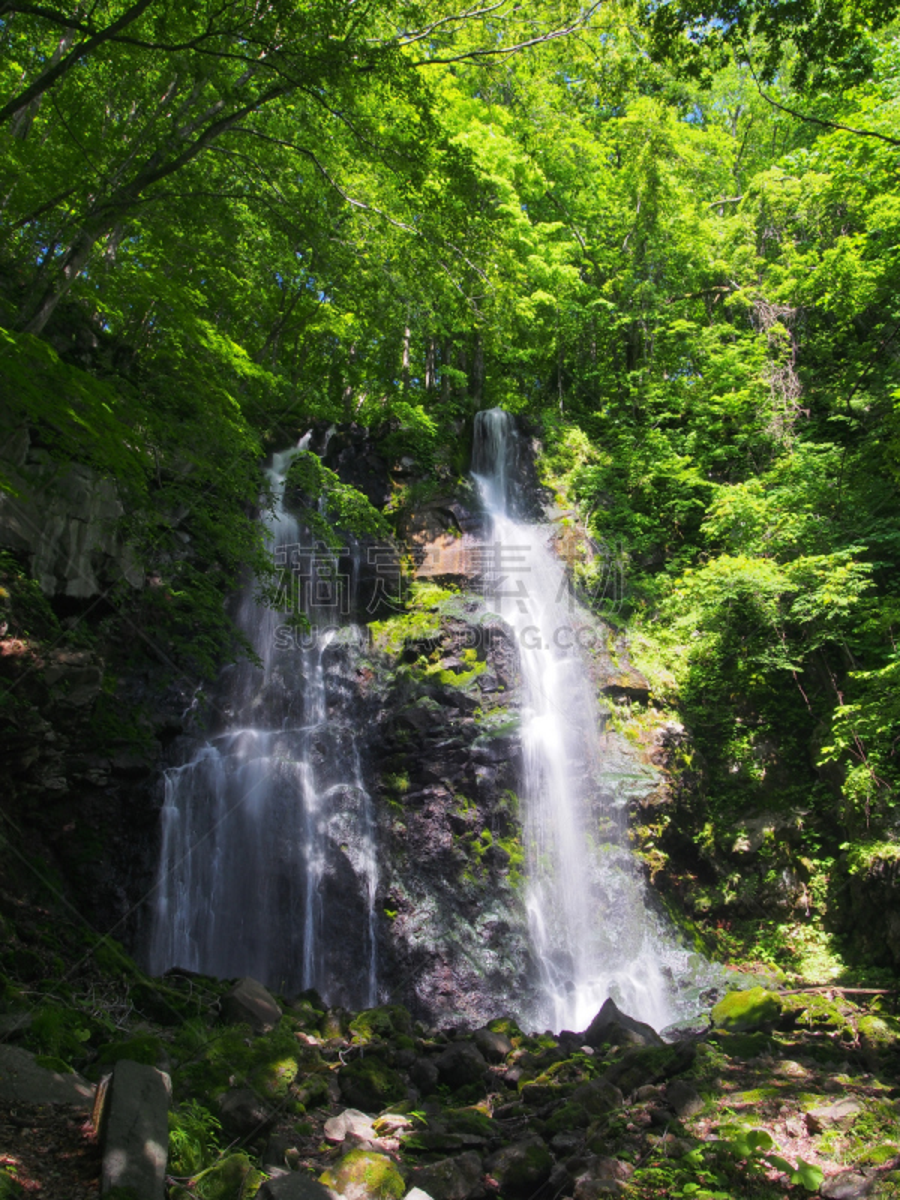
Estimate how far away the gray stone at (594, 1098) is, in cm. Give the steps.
Edges: (582, 1084), (615, 1109)
True size ≈ 30.2 cm
Size in pixels = √((615 - 582)² + (1109 - 1084)²) = 41 px
Focal length ≈ 700 px
Depth = focal length · true size / size in pixels = 700 · 30.2 / 41 = 515.6 cm
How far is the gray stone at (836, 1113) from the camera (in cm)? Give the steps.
Edges: (805, 1123), (861, 1109)
True size ≈ 36.6 cm
Size in pixels = √((861 - 805)² + (1123 - 1109)²) = 58 px
Depth = focal length · true size / size in pixels = 700 · 36.6 / 58 = 441.7 cm
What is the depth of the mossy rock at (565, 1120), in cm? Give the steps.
Edges: (545, 1122), (589, 1114)
True size ≈ 31.9 cm
Size in pixels = √((589 - 545)² + (1122 - 1114)²) = 45 px
Depth = focal length · true size / size in pixels = 700 · 31.9 / 45 = 496.2 cm
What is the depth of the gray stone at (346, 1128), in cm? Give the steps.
Edges: (324, 1127), (373, 1123)
True size ≈ 33.3 cm
Size in pixels = √((373 - 324)² + (1127 - 1123)²) = 49 px
Depth = focal length · true size / size in pixels = 700 · 33.3 / 49 = 475.7 cm
